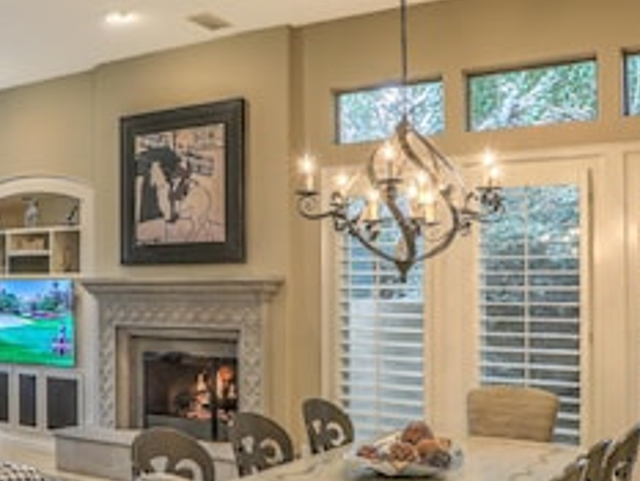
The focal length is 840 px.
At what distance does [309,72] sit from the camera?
6.36m

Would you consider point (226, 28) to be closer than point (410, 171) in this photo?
No

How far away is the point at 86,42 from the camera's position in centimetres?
682

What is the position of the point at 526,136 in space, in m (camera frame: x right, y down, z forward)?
(1.29, -0.64, 5.51)

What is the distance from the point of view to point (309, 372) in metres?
6.12

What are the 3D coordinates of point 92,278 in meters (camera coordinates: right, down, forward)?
(-1.98, 0.34, 7.13)

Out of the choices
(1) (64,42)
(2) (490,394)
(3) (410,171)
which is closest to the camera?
(3) (410,171)

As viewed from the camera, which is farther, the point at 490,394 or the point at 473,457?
the point at 490,394

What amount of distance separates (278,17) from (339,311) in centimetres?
217

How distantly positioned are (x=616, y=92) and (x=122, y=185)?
3.92m

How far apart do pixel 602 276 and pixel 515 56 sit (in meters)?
1.52

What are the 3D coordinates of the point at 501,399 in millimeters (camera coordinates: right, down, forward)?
(997, 895, 4672)

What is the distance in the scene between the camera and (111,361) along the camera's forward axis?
7.00 metres

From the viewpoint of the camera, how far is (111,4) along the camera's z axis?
5.94 metres

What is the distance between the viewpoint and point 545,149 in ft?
17.8

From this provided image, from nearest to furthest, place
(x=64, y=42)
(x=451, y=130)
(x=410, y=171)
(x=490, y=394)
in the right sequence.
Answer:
(x=410, y=171), (x=490, y=394), (x=451, y=130), (x=64, y=42)

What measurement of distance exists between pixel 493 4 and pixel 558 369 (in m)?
2.40

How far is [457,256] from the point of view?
18.3 feet

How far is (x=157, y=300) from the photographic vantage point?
22.2ft

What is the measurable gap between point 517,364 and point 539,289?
49cm

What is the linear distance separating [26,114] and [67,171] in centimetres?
82

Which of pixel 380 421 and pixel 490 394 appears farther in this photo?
pixel 380 421

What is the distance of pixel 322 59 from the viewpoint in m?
6.30
